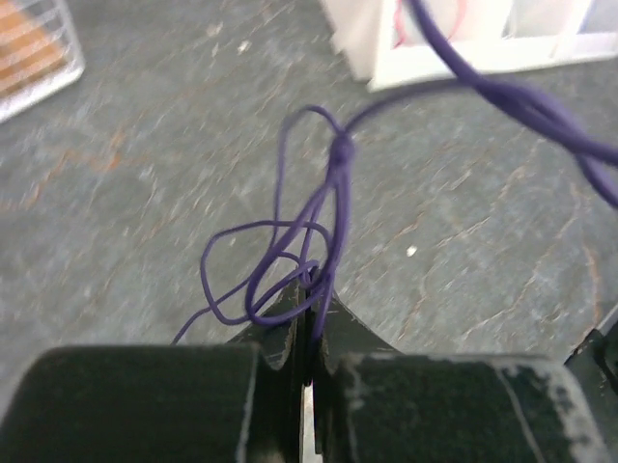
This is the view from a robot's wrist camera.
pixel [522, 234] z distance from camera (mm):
341
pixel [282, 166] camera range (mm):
270
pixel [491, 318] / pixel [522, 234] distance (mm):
91
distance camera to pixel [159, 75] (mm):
258
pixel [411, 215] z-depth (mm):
301
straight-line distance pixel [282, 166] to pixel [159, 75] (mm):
104
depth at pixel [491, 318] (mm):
301
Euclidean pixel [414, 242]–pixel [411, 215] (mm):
22
